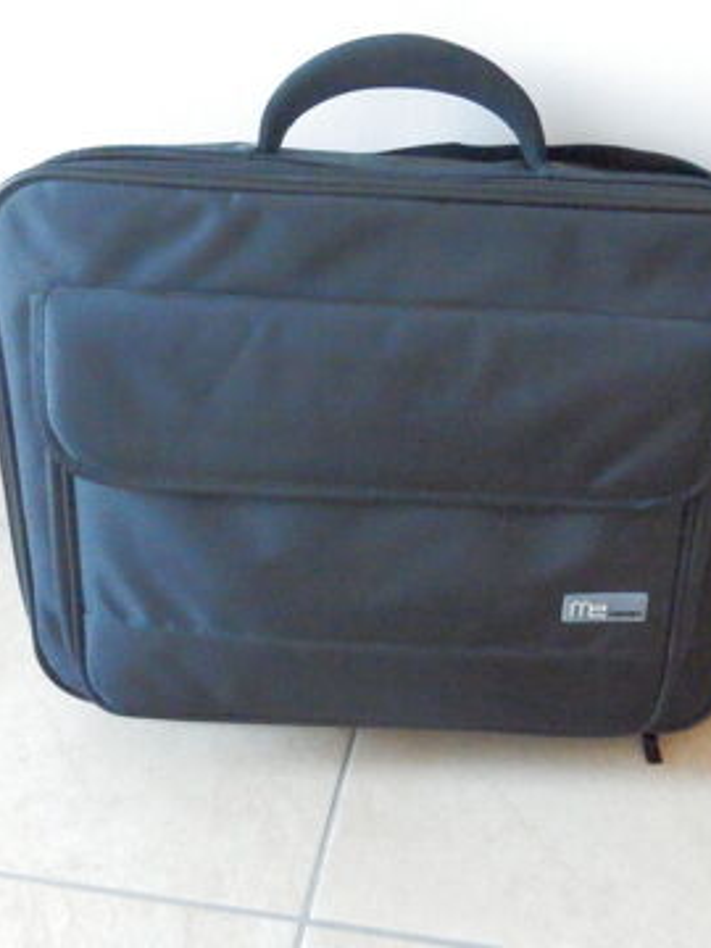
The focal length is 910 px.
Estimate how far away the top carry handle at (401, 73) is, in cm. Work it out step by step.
Endpoints: (261, 117), (545, 134)
Real size ≈ 14.2 cm
Apparent size = √((545 − 261)² + (134 − 117)²) = 285 px
Distance = focal length × real size / apparent size = 910 × 14.2 / 285 = 45.3 cm
